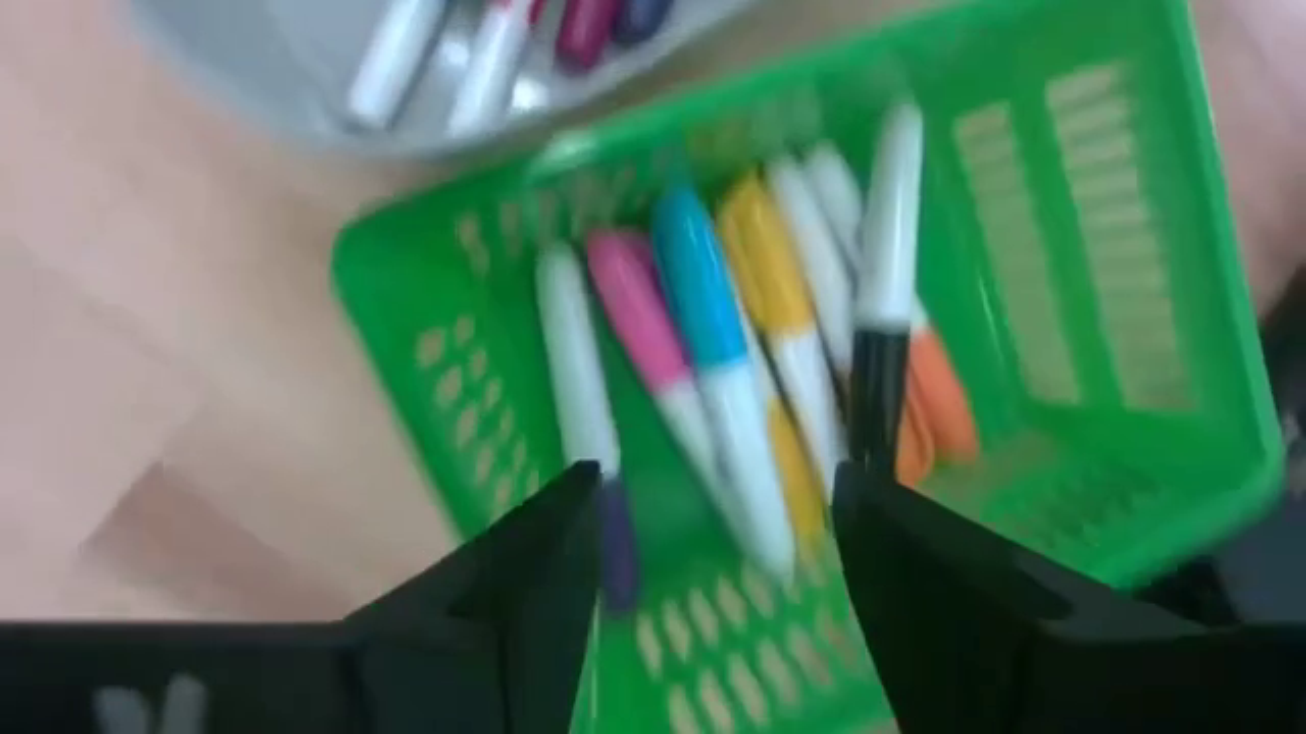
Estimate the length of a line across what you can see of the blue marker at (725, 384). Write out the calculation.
Actual size ~ 1.3 cm
Opposite edges: (703, 390), (757, 376)
Size in the image = sqrt((757 - 703)**2 + (390 - 376)**2) = 56 px
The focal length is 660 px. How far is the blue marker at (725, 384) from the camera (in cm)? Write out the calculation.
Distance = focal length * actual size / size in the image = 660 * 1.3 / 56 = 15.3 cm
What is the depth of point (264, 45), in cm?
13.6
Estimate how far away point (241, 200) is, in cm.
13.8
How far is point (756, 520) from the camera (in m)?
0.152
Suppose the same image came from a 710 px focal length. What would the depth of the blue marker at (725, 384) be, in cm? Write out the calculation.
Distance = focal length * actual size / size in the image = 710 * 1.3 / 56 = 16.5 cm
